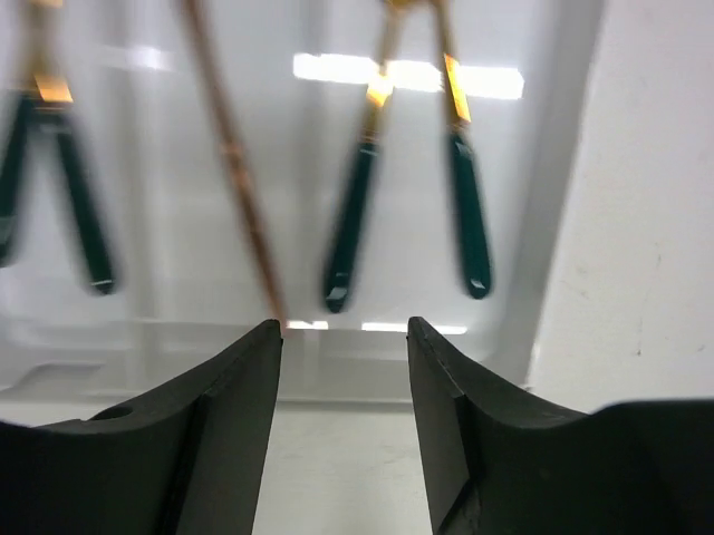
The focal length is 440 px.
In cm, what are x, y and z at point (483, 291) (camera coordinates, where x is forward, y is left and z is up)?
(22.1, -6.2, -1.0)

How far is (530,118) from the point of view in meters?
0.20

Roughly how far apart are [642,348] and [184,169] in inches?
10.19

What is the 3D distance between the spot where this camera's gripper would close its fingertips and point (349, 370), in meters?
0.10

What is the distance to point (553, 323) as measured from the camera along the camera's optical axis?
238 millimetres

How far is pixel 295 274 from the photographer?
21.7cm

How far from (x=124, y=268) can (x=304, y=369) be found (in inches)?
4.08

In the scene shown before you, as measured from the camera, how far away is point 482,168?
203 millimetres

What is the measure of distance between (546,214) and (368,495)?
0.20m

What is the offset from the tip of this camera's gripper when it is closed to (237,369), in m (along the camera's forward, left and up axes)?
(-0.051, 0.022, -0.003)

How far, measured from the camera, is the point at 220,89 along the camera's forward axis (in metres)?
0.19

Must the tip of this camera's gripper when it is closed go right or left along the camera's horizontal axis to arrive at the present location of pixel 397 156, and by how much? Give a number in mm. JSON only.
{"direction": "right", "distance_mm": 23}

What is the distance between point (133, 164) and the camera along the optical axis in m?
0.20

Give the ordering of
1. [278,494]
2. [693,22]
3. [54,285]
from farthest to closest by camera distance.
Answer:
[278,494] → [54,285] → [693,22]

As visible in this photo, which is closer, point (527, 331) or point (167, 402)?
point (167, 402)

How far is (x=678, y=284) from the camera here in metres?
0.23

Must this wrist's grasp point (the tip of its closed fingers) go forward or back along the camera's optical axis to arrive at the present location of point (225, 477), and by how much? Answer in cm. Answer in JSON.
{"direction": "back", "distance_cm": 6.3}

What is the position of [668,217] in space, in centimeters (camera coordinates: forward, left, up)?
(21.9, -15.5, 2.7)

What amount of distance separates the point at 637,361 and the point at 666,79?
0.15 meters

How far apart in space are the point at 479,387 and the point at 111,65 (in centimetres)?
19.2

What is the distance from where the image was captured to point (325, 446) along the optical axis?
261mm

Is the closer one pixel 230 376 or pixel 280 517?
pixel 230 376

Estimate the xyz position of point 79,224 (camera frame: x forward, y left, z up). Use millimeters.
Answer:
(200, 128, 21)

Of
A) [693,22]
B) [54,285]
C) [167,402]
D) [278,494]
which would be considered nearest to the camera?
[167,402]

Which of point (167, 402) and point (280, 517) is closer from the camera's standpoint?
point (167, 402)

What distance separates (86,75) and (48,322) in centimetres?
12.4

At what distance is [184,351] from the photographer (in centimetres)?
23.0
